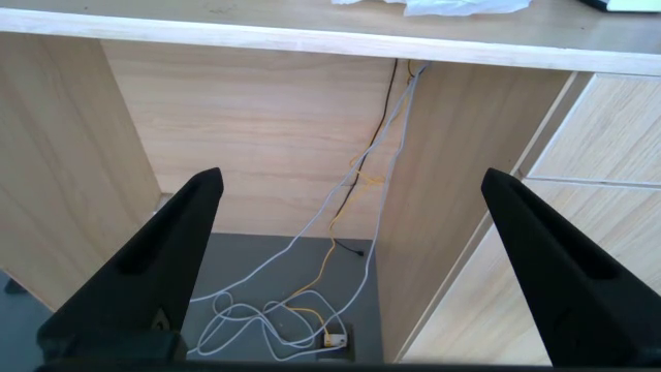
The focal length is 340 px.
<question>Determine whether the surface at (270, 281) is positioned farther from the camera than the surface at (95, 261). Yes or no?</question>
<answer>Yes.</answer>
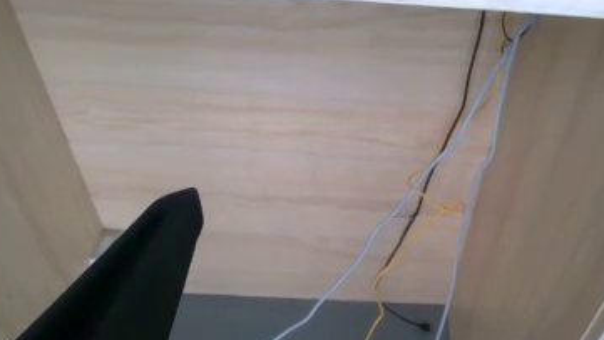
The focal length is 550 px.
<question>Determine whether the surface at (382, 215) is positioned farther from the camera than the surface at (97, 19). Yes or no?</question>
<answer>Yes.</answer>
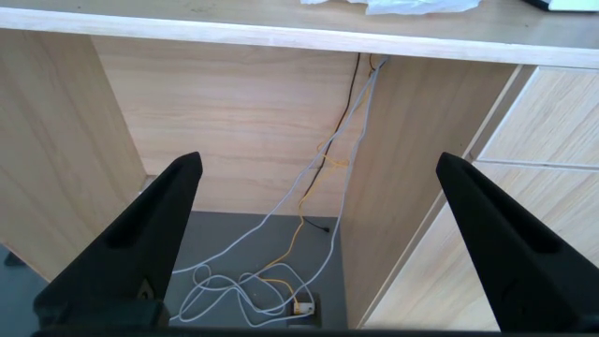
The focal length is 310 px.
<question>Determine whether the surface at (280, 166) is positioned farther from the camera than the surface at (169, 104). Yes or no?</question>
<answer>Yes.</answer>
